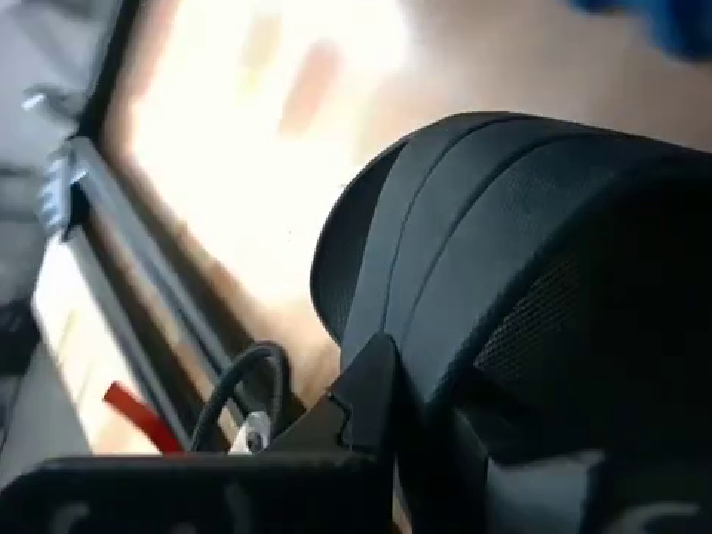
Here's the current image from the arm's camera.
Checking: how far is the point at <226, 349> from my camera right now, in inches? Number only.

12.0

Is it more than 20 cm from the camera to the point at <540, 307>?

No

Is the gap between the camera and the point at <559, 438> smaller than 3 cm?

No

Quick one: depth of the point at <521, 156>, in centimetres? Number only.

8.8

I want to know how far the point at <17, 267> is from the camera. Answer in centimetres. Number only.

249.9

